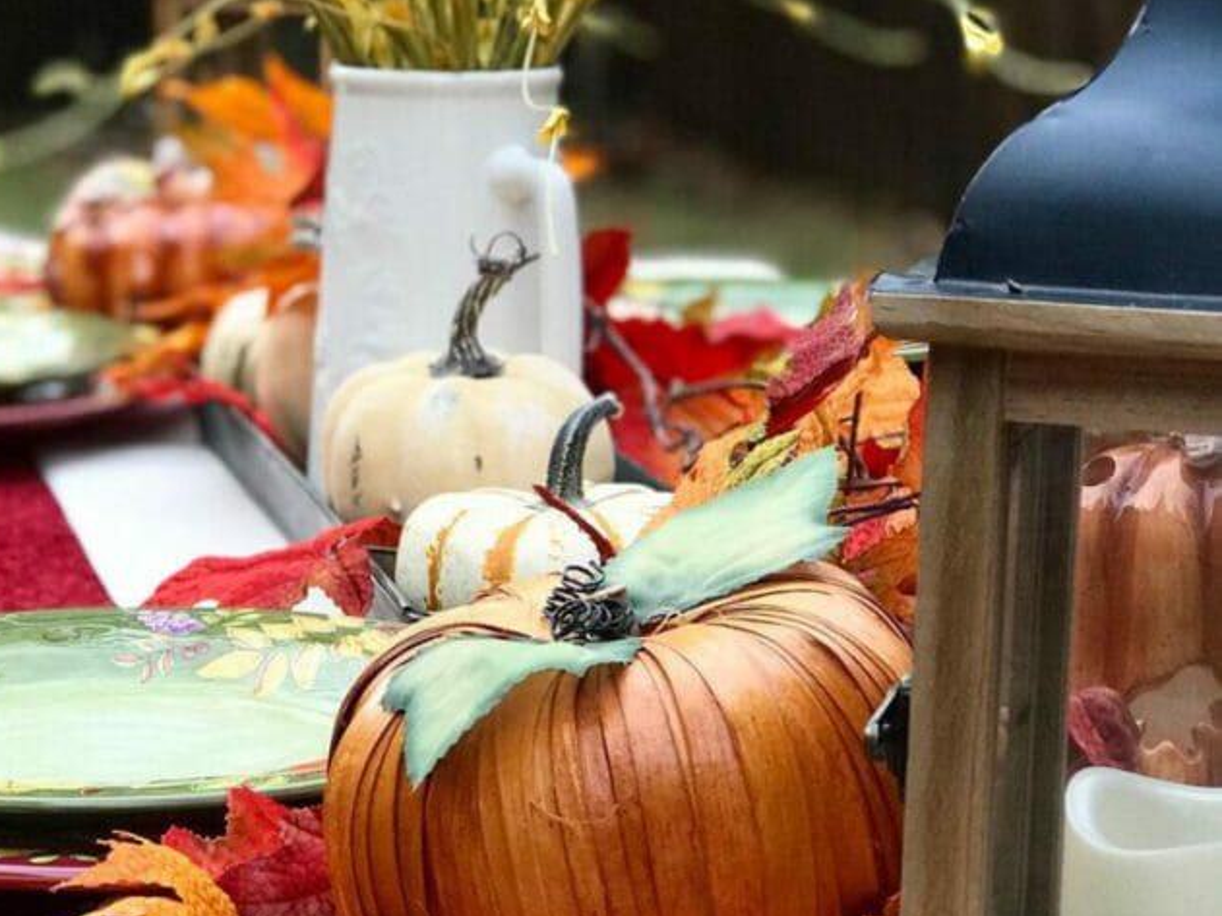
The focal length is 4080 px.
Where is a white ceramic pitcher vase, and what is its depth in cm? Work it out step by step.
Pixel: (434, 217)
Edge pixels: (318, 481), (481, 74)
Size in pixels = √((481 - 318)² + (481 - 74)²) = 438 px
Actual size ≈ 22.5 cm
Distance from the camera = focal length · actual size / size in pixels = 4080 · 22.5 / 438 = 209.6 cm
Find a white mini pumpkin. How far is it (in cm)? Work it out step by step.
Pixel: (450, 415)
Edge pixels: (322, 469), (566, 368)
Size in pixels = √((566 - 322)² + (469 - 368)²) = 264 px
Actual size ≈ 12.7 cm
Distance from the camera = focal length · actual size / size in pixels = 4080 · 12.7 / 264 = 196.3 cm
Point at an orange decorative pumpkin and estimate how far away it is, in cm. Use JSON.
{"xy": [628, 839], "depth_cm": 137.1}
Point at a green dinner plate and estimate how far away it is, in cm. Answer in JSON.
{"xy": [51, 711], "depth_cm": 168.8}
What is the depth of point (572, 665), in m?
1.37
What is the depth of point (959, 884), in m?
1.30
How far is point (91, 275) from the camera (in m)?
2.75
